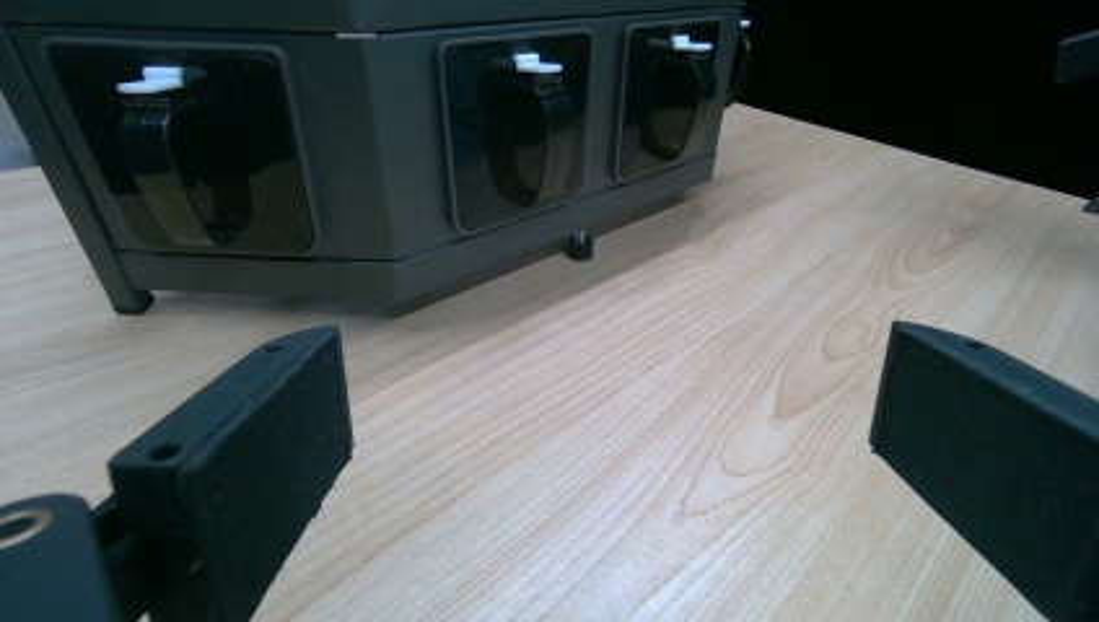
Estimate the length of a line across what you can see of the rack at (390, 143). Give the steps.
Physical size: about 30.8 cm
Edge pixels: (37, 156), (716, 156)
Size in pixels = 716 - 37 = 679 px
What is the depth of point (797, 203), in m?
0.37
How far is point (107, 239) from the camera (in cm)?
20.6
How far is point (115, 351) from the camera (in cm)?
20.6
